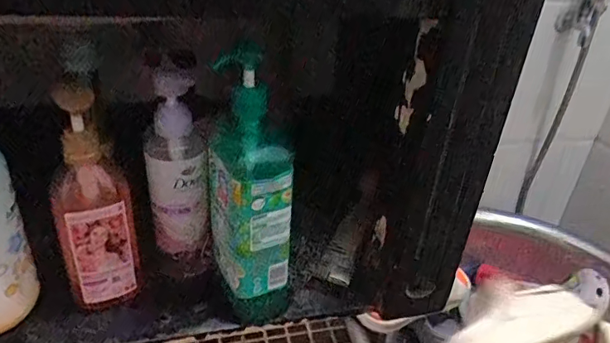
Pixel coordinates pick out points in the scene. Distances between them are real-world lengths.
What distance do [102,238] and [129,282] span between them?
69 mm

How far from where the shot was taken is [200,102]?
448 mm

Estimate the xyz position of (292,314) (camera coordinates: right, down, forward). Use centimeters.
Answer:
(-1.3, 15.6, 52.5)

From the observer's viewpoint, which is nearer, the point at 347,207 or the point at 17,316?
the point at 17,316

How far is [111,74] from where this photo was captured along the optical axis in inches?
18.17

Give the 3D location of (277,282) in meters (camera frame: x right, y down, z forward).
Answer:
(-0.029, 0.114, 0.496)

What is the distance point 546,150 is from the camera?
116.3 cm

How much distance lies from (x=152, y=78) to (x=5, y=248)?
8.08 inches

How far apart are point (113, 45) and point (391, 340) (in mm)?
637

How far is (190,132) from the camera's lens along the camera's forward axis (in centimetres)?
46.8

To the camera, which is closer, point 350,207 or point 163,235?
point 163,235

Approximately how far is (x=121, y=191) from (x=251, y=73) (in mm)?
177

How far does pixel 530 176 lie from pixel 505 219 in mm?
308

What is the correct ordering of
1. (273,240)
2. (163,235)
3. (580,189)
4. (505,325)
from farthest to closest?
(580,189) → (505,325) → (163,235) → (273,240)

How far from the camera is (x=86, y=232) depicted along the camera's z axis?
45.2 cm

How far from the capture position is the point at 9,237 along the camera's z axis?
438mm

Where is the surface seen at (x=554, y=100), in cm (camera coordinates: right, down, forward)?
(52.7, -14.9, 101.3)

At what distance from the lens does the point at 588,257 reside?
1.034m

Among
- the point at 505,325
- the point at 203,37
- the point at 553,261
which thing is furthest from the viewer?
the point at 553,261

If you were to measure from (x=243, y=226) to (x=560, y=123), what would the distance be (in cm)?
89.5

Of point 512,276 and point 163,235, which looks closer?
point 163,235

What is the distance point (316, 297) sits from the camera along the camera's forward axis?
56.5 centimetres

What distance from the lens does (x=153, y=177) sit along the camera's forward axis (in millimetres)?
494
